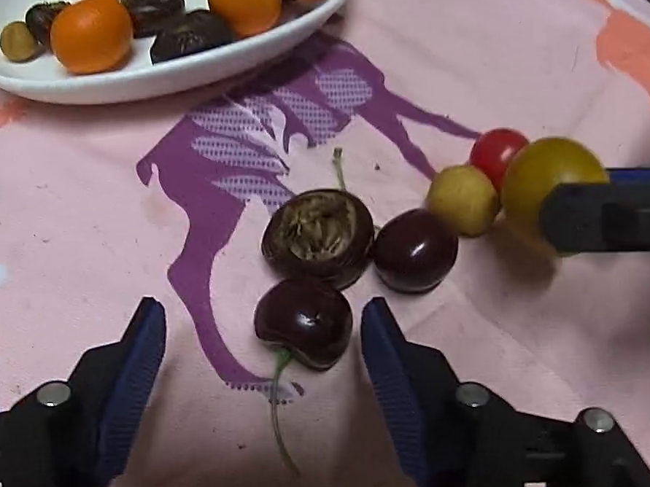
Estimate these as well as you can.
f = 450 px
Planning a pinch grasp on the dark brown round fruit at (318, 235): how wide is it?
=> I'd estimate 3.5 cm.
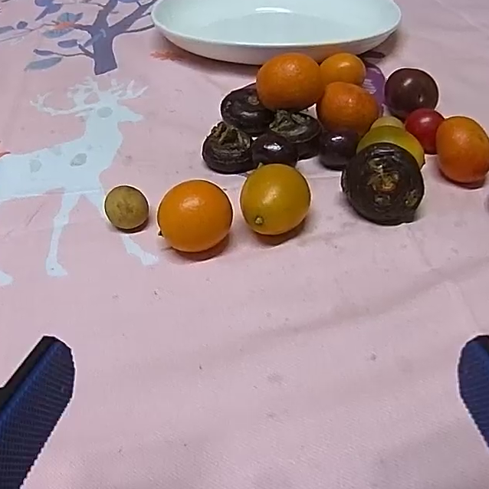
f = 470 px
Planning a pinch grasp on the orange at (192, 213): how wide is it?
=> I'd estimate 3.8 cm.
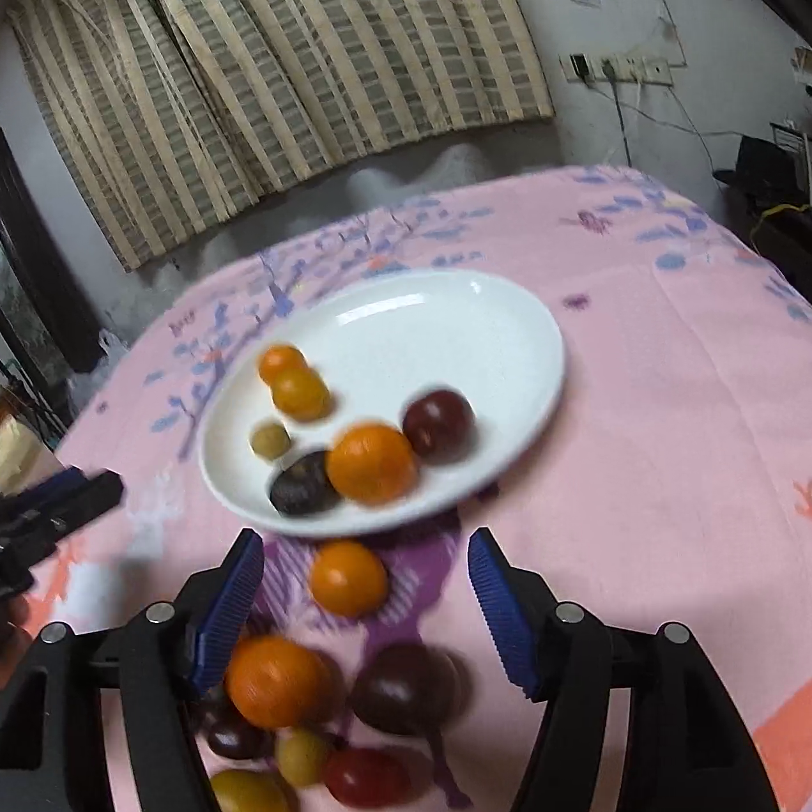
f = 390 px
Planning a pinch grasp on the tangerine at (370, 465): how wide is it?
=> I'd estimate 4.3 cm.
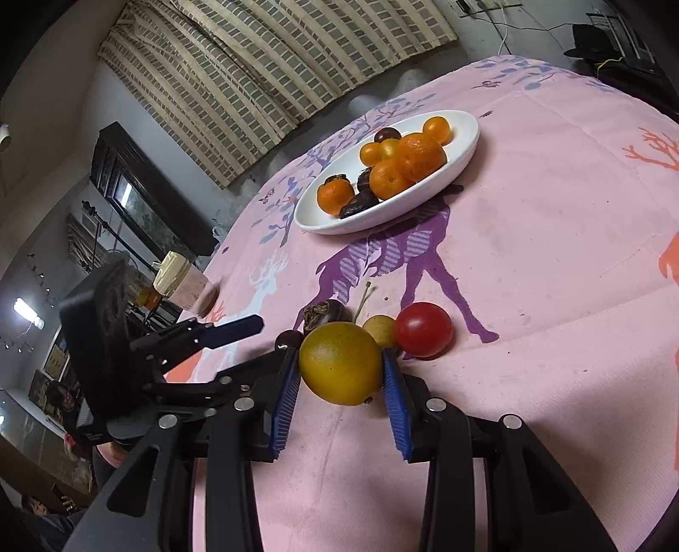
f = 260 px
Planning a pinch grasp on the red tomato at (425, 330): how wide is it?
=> I'd estimate 2.9 cm.
